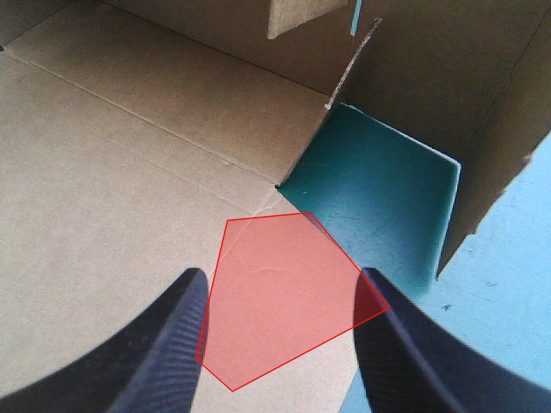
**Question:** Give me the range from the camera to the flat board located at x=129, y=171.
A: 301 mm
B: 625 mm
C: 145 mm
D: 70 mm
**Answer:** A

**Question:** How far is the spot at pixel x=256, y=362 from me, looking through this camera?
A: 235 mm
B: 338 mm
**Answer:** A

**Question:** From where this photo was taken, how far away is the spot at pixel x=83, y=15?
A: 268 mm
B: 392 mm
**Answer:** B

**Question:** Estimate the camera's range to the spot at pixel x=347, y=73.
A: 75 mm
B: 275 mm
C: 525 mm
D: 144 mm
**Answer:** B

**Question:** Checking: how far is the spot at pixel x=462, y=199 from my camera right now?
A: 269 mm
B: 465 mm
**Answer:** A

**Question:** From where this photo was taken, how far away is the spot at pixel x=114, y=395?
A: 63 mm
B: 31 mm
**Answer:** A

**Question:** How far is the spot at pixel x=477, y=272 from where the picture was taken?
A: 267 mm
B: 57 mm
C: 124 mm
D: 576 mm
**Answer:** A

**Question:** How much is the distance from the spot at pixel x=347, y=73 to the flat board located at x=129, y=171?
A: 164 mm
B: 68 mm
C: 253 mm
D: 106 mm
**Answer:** A

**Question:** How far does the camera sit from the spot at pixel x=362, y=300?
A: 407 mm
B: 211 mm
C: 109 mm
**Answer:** C

